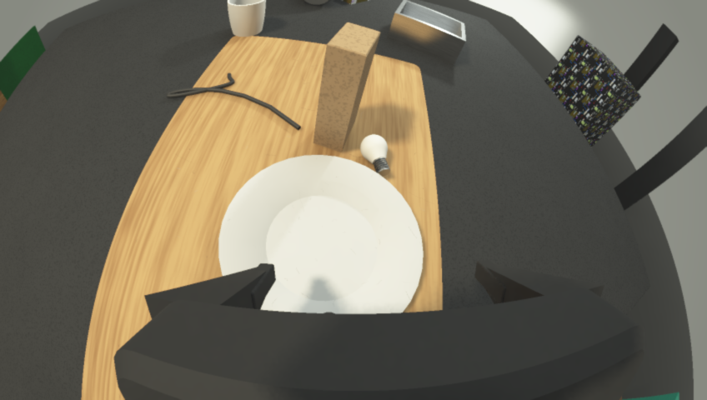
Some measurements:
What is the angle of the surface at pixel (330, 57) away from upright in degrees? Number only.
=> 0
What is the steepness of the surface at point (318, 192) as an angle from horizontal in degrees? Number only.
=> 27
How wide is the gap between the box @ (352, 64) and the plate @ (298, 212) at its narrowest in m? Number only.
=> 0.016
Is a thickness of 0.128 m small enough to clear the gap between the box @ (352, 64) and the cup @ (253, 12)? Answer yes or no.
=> Yes
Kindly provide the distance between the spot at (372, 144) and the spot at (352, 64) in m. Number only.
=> 0.075
